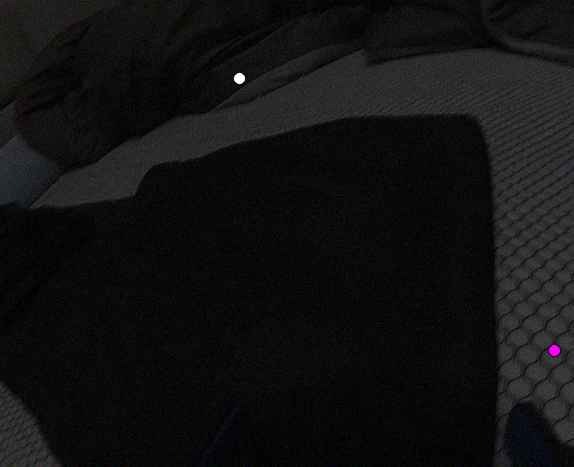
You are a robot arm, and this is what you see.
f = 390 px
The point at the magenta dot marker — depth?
Around 12.4 cm.
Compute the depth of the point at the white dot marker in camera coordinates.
Around 60.2 cm.
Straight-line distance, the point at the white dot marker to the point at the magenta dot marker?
59.7 cm or so.
